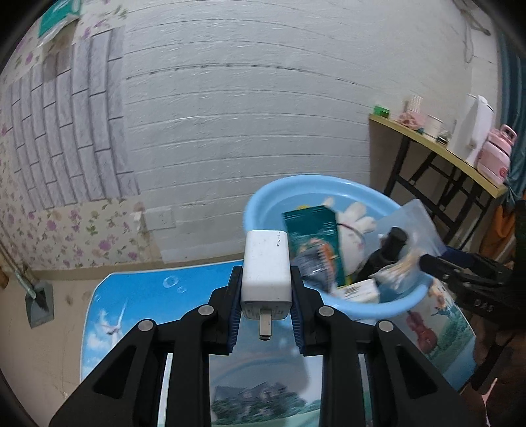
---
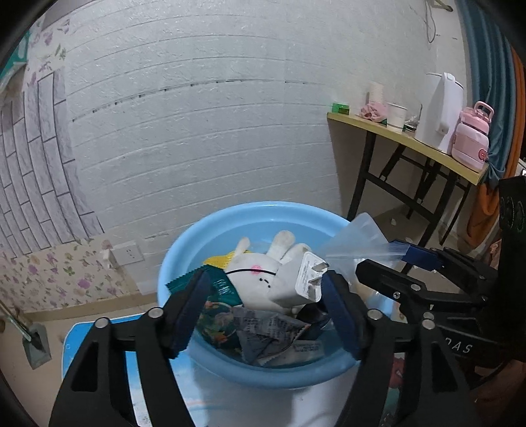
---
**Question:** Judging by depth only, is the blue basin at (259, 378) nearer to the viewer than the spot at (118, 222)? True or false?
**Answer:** true

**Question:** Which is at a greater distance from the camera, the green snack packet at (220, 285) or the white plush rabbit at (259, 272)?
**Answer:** the white plush rabbit

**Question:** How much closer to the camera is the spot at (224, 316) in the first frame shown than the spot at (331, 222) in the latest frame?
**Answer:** 198 millimeters

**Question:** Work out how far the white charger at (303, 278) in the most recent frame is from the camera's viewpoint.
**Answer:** 146 millimeters

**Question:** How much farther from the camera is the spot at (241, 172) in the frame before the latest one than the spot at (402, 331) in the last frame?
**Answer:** 621 millimeters

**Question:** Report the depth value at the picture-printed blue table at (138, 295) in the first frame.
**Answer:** 224 millimeters

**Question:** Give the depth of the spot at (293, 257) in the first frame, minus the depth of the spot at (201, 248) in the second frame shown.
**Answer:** -77 millimeters

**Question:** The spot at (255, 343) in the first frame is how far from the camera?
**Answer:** 196 millimeters

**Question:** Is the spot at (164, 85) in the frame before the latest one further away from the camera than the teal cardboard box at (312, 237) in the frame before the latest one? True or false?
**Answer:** true

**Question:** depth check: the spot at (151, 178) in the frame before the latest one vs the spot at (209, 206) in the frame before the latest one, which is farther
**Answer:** the spot at (209, 206) in the frame before the latest one

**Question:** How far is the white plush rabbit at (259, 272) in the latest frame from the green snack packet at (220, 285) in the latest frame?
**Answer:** 41 millimeters

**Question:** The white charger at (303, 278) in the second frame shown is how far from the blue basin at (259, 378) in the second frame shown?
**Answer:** 83 millimeters

